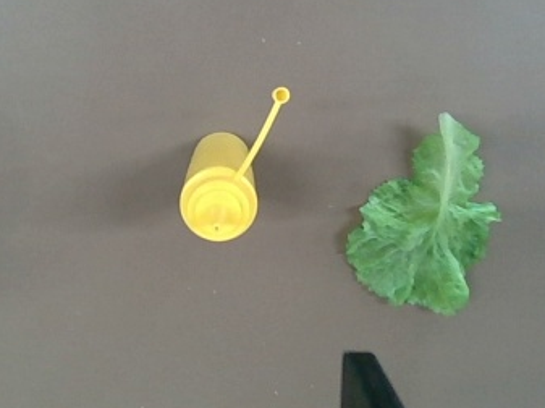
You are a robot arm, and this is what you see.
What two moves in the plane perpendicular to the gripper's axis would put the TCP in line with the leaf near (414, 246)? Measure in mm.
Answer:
Shift 186 mm to the right and 70 mm down.
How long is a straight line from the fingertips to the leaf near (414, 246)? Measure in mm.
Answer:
My estimate: 395 mm.
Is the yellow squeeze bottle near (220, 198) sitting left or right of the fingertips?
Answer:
Easy: right.
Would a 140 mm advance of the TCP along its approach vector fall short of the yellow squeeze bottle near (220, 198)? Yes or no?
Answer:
yes
